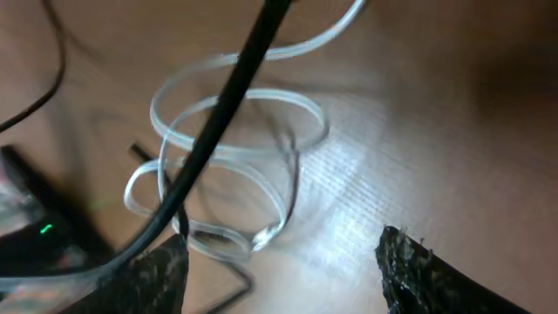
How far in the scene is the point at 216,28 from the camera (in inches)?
7.33

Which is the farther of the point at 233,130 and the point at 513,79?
the point at 233,130

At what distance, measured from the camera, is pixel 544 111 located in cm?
11.2

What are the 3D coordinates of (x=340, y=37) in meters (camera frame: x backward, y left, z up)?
(-0.146, -0.033, 0.061)

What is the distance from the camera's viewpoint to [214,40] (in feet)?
0.621

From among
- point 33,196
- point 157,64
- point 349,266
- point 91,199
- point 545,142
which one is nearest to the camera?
point 545,142

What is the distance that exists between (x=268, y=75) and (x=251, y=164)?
2.47 inches

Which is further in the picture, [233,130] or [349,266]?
[233,130]

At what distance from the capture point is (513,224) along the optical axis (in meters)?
0.127

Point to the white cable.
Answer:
(236, 166)

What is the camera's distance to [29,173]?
0.430 m

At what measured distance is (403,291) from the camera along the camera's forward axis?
8.6 cm

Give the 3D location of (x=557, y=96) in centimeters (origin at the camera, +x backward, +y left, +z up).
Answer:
(-10.9, -10.9, 2.3)

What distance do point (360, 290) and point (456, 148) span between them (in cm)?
10.6

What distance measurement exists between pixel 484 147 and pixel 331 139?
72 millimetres

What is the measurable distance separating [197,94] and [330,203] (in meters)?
0.125

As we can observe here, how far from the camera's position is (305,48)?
158 millimetres

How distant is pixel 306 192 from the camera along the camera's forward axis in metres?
0.182
